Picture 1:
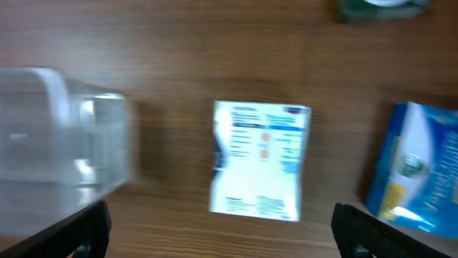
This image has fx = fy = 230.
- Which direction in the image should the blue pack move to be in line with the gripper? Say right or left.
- left
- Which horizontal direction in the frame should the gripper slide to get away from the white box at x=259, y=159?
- left
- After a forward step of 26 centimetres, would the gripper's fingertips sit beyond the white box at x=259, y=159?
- yes
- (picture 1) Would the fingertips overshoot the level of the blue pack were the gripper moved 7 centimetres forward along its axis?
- no
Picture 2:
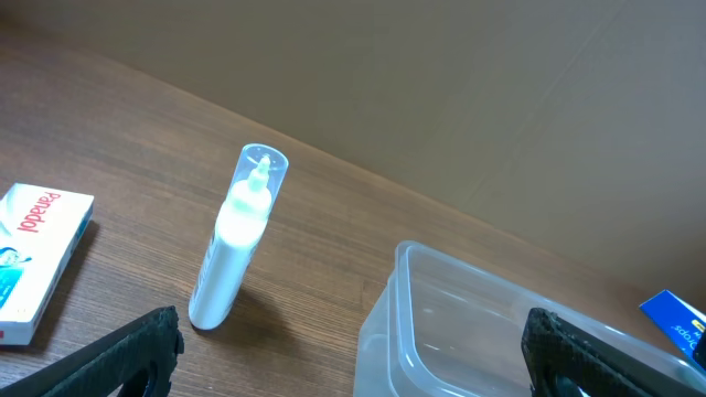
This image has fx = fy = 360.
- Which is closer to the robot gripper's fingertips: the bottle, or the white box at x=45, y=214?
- the bottle
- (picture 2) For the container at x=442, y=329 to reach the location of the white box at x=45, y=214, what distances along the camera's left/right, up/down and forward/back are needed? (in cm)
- left 29.4 centimetres, up 10.4 centimetres, back 6.8 centimetres
